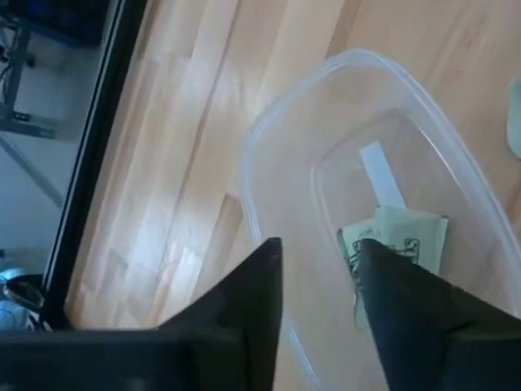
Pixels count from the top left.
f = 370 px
For alignment with the bin near column 264, row 163, would you move the gripper left or right?
left
Would moving the gripper 0.18 m in its pointing direction leave it still before the bin near column 264, row 163?
nope
